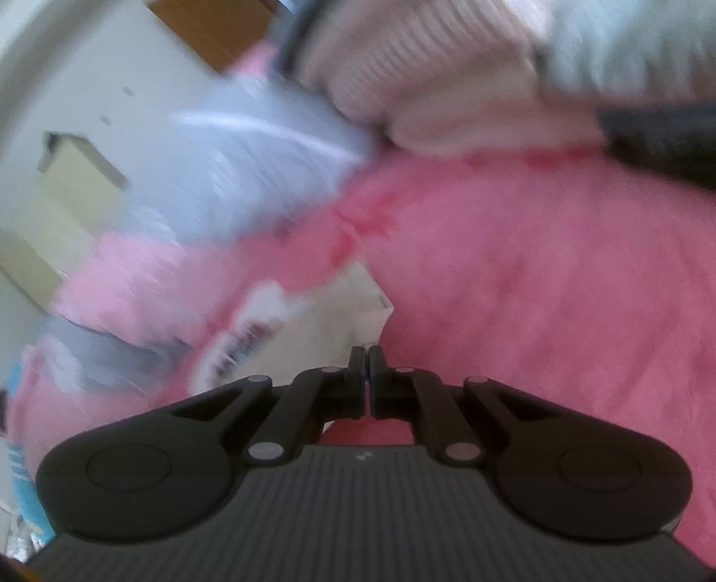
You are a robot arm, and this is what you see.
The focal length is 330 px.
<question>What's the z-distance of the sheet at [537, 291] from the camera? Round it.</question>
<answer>about 6 in</answer>
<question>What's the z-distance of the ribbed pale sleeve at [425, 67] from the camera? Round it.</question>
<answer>about 8 in</answer>
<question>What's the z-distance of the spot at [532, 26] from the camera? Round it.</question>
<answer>about 5 in</answer>
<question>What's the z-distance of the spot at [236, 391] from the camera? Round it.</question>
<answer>about 3 in</answer>
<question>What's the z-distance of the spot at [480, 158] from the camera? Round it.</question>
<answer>about 11 in</answer>
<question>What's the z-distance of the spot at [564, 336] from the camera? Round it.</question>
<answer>about 5 in</answer>
